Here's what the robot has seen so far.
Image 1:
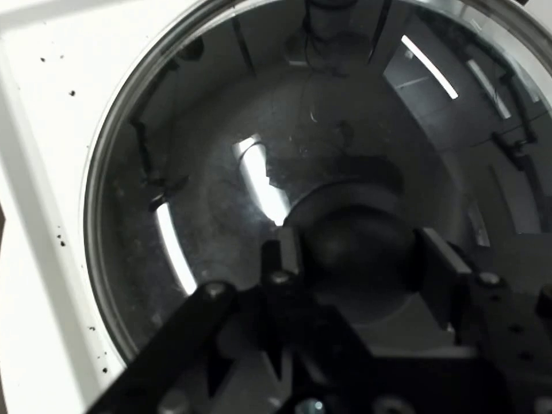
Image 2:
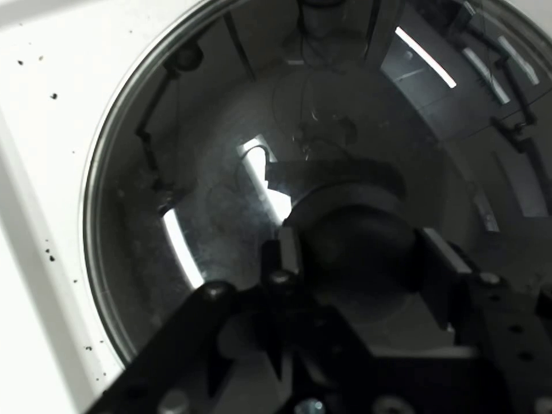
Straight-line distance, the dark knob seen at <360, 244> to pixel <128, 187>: 13.3 cm.
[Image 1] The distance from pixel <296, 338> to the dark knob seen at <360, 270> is 6.2 cm.
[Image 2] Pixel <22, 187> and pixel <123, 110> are 15.1 cm apart.
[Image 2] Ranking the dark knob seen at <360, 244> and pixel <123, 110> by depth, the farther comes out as pixel <123, 110>.
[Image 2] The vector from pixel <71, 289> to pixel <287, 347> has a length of 28.6 cm.
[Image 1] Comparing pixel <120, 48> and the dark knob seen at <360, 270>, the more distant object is pixel <120, 48>.
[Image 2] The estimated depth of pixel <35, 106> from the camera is 30.3 cm.
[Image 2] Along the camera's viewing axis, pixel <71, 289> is 33.0 cm out.
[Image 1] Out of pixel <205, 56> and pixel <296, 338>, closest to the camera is pixel <296, 338>.
